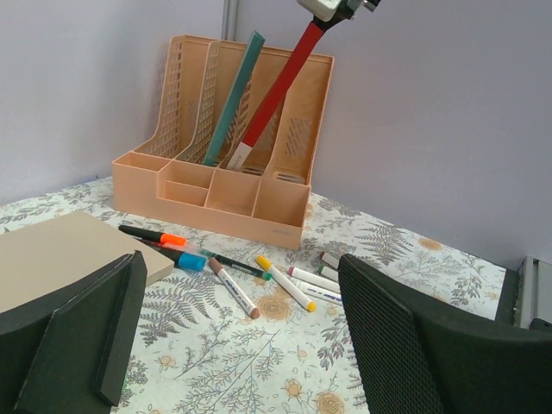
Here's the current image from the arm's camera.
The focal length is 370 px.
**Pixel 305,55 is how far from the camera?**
Roughly 20.2 inches.

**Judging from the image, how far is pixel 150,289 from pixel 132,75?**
Somewhere around 18.1 inches.

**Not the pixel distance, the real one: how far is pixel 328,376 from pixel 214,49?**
Just about 25.1 inches.

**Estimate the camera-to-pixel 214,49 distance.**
Pixel 214,49 sits about 29.5 inches away.

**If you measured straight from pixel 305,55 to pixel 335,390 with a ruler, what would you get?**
Estimated: 16.4 inches.

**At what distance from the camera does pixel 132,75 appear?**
About 28.1 inches.

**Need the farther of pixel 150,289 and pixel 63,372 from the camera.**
Pixel 150,289, it's more distant.

